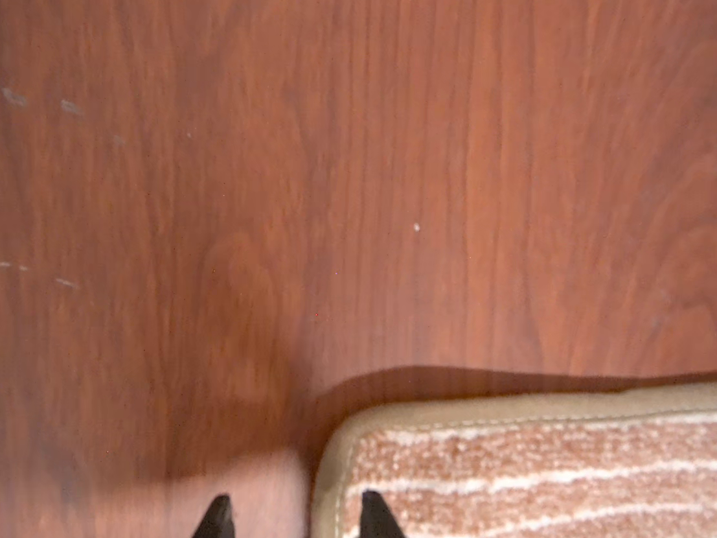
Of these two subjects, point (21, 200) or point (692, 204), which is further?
point (692, 204)

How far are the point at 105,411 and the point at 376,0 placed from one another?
0.365ft

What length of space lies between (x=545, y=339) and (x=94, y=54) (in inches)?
5.17

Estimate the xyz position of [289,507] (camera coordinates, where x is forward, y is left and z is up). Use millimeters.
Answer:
(113, 19, -58)

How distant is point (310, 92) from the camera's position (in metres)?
0.101

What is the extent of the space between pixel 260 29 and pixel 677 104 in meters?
0.115

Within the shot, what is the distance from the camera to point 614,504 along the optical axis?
5.61 inches

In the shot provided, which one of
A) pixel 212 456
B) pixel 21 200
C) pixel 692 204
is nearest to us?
pixel 21 200

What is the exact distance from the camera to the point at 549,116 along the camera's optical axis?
0.120 metres

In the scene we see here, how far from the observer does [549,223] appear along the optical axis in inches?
4.91

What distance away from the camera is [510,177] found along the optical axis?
0.392ft

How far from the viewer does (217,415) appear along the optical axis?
10.5 cm

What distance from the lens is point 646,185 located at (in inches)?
5.19

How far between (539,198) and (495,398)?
0.172ft

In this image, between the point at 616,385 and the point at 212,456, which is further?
the point at 616,385

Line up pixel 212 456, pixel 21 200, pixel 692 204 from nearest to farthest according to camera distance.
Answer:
pixel 21 200
pixel 212 456
pixel 692 204

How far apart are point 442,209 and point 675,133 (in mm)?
71

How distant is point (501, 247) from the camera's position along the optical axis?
12.2 cm

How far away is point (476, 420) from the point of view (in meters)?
0.125

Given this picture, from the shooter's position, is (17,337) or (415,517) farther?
(415,517)

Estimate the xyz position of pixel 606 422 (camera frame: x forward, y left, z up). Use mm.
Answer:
(138, -70, -41)

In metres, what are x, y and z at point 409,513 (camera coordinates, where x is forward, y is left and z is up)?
(0.123, -0.013, -0.062)
